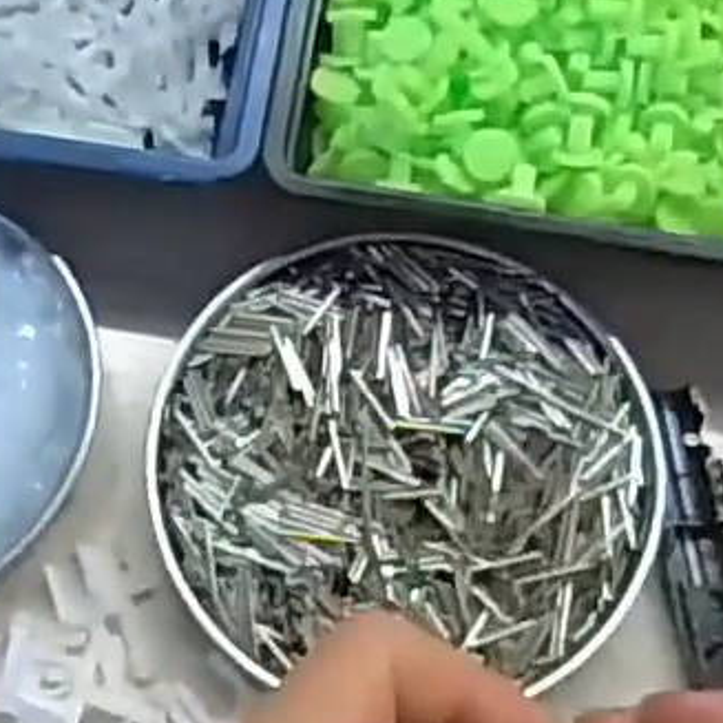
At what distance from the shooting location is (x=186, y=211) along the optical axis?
38.3 cm

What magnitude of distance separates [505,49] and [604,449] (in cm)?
11.1

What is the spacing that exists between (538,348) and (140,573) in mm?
127

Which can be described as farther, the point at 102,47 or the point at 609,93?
the point at 102,47

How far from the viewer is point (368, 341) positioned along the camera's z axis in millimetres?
371

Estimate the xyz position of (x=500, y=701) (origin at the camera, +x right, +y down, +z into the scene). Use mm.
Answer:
(27, 66, 264)

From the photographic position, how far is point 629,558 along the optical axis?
357 millimetres

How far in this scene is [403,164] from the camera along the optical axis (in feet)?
1.200

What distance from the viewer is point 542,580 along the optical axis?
0.353 meters

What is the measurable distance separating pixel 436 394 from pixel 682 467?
0.245 feet

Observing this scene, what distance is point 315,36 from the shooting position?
1.222 feet

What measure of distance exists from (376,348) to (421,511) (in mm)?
47

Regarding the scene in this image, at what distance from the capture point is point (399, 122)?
36.2cm

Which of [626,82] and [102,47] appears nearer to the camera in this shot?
[626,82]

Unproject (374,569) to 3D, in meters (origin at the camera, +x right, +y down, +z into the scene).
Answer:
(0.003, 0.054, 0.350)

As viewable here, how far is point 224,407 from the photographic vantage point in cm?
36.1

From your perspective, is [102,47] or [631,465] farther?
[102,47]

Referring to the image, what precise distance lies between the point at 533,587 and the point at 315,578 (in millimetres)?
57

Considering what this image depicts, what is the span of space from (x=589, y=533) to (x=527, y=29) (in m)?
0.136

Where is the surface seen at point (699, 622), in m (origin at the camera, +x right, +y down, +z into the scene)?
(0.090, 0.070, 0.368)

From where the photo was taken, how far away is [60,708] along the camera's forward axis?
34.5 cm
